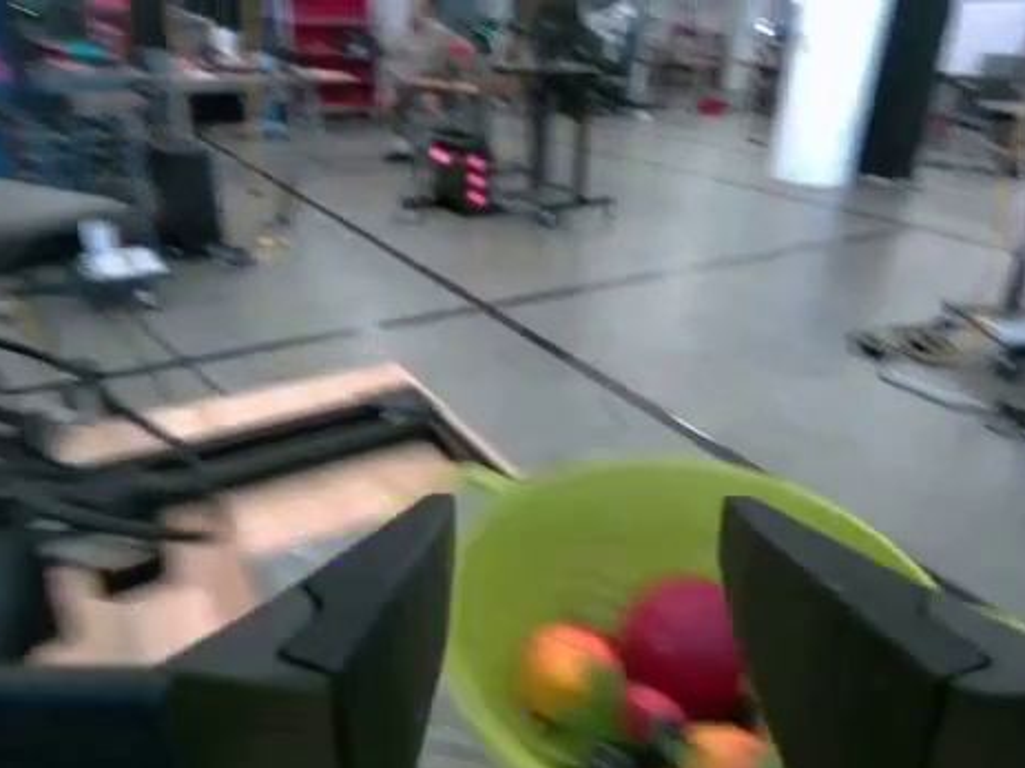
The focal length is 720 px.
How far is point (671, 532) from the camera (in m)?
0.279
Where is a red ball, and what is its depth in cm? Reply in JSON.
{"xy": [680, 654], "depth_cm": 23.3}
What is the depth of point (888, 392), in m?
2.820
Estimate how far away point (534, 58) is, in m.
4.875
